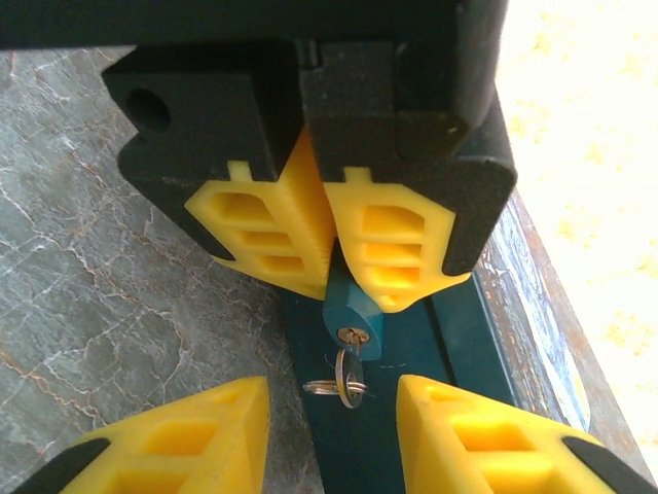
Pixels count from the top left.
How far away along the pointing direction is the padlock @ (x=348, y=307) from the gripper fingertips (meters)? 0.006 meters in the pointing direction.
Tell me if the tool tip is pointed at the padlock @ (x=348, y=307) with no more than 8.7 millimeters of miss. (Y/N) N
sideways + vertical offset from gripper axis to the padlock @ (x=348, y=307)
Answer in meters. The gripper should go 0.003 meters right and 0.020 meters up.
